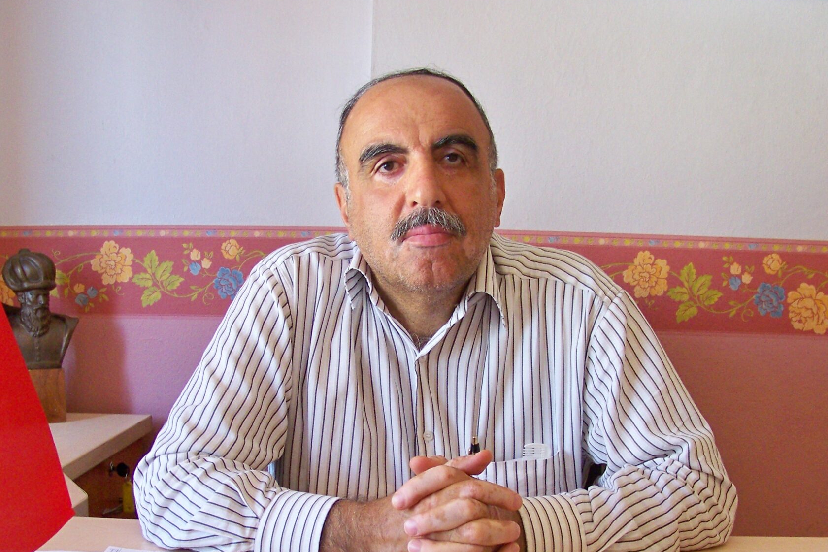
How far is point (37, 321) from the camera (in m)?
2.240
